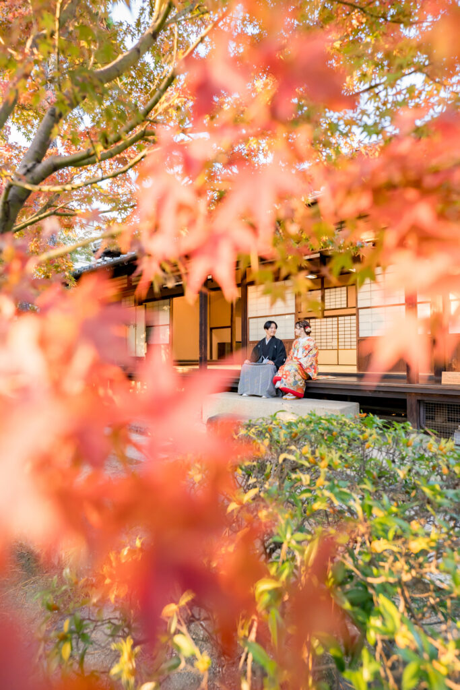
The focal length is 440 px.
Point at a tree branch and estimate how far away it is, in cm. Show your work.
Location: (79, 183)
Endpoints: (12, 184), (146, 154)
Span in the image = sqrt((146 - 12)^2 + (184 - 154)^2) = 137 px
Actual span: about 100.3 cm
Depth = focal length * actual span / span in the image = 440 * 100.3 / 137 = 322.1 cm
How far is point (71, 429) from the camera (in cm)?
157.4
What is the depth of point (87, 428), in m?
1.580
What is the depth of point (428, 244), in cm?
171.7
